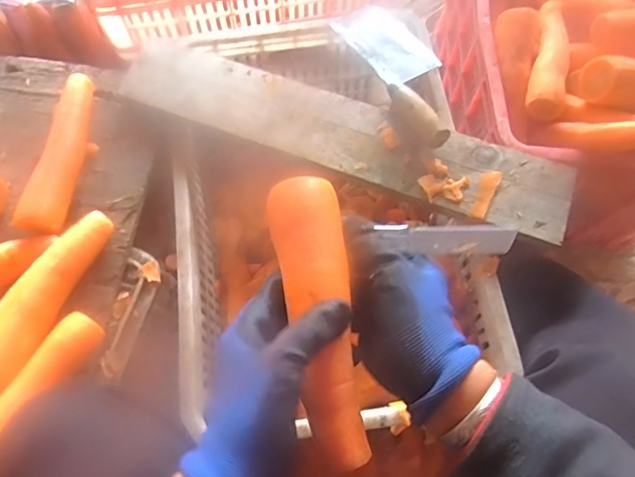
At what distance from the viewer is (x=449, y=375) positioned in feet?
1.000

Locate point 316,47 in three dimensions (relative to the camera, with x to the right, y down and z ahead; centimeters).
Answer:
(-0.1, -28.8, 71.4)

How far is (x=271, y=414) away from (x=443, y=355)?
11.6 cm

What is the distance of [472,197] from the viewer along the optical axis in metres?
0.531

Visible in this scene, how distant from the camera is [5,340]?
453mm

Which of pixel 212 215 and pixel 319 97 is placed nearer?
pixel 319 97

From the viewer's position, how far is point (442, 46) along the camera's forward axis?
89.0 cm

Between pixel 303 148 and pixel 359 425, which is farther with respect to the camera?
pixel 303 148

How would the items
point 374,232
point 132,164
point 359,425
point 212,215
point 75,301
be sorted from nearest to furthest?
point 359,425
point 374,232
point 75,301
point 132,164
point 212,215

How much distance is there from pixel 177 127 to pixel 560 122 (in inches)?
18.85

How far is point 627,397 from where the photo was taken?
1.131ft

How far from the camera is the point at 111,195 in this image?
0.565 metres

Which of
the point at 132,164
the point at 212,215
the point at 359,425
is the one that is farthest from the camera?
the point at 212,215

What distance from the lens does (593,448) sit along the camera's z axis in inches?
11.23

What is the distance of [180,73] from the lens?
59.9 centimetres

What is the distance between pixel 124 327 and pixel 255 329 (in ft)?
0.878

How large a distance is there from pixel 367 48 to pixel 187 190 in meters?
0.296

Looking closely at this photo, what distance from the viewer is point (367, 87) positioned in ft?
2.597

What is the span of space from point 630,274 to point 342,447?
0.740 meters

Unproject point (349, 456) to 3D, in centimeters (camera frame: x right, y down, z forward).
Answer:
(2.1, 14.3, 31.6)

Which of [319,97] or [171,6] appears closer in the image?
[319,97]

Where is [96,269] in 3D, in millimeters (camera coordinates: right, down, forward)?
(-246, 34, 531)

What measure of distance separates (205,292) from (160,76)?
0.915ft
